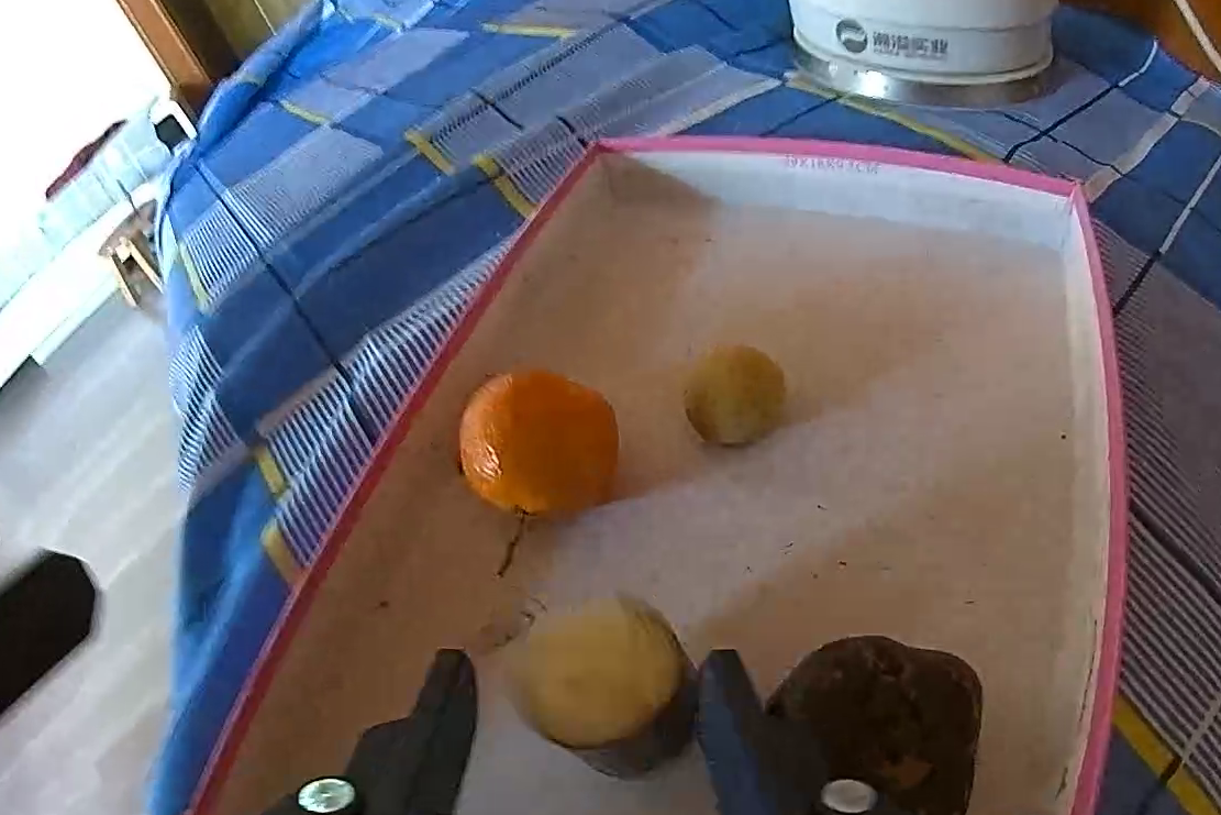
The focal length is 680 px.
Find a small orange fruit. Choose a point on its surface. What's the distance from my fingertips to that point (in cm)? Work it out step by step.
Where the fingertips would meet: at (592, 672), depth ≈ 12.9 cm
Small orange fruit: at (535, 436), depth ≈ 16.3 cm
Ahead = object depth - fingertip depth = 16.3 - 12.9 = 3.4 cm
Right of the fingertips ≈ -1.3 cm
Down from the fingertips ≈ -4.9 cm
Total distance = sqrt(ahead^2 + right^2 + down^2) = sqrt(3.4^2 + (-1.3)^2 + (-4.9)^2) = 6.1 cm
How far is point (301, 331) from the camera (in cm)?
26.4
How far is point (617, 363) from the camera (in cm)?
21.6
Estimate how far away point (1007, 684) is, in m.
0.13
